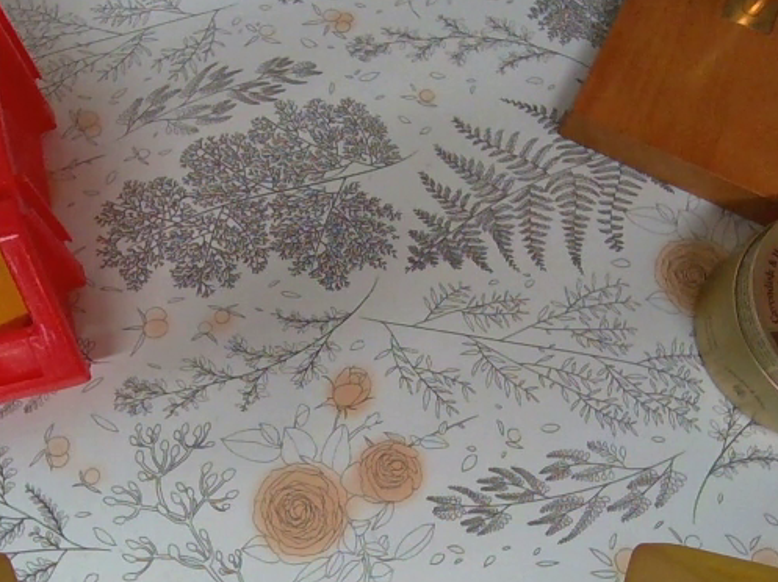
(1) The small tin seen at (x=766, y=326) within 100mm of the fingers' ends?
Solution: No.
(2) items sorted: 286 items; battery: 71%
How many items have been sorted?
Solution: 286 items
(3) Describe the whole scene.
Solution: A white surface printed with grey leafy sprigs, ferns and peach-orange flowers fills most of the view. A red plastic object sits at the left edge, while a brown wooden box and a round greenish-gold tin are at the right. Yellowish shapes, probably the gripper's fingertips, show at the bottom corners.
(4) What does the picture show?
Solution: A floral-patterned surface seen from above, with a red plastic object, a wooden box and a round tin around its edges.
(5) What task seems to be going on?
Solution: Unclear; perhaps tabletop object handling.
